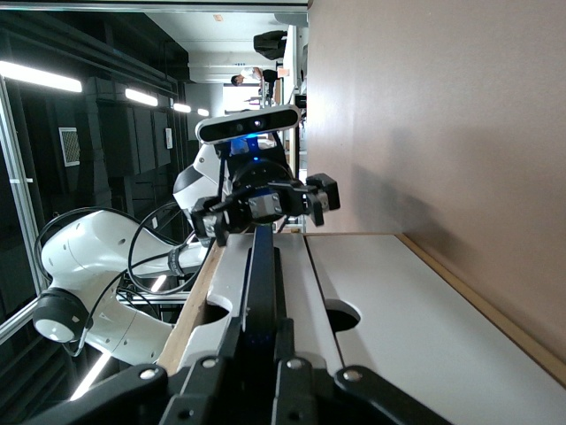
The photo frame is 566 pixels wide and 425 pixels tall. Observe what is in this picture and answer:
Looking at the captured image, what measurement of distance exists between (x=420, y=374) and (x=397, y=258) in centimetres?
15.7

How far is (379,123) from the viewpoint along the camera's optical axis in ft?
1.563

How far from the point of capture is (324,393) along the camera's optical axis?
110 mm

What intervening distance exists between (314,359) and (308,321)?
1.41 inches

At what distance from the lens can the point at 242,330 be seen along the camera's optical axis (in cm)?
14.7

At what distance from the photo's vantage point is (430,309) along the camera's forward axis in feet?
0.767

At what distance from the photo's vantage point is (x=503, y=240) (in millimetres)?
228

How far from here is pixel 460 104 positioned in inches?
10.86

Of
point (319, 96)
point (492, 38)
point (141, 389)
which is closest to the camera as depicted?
point (141, 389)

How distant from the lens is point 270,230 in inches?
9.93

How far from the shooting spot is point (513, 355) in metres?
0.190

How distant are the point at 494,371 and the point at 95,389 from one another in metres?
0.185

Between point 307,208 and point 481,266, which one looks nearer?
point 481,266

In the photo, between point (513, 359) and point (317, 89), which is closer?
point (513, 359)

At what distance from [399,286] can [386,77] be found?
297 millimetres

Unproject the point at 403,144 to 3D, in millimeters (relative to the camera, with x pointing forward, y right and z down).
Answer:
(396, 137, -80)

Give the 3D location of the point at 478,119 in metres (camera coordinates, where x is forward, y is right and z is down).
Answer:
(0.252, 0.143, -0.070)

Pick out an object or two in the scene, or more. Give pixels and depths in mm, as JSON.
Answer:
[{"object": "bar", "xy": [260, 266], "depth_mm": 193}]
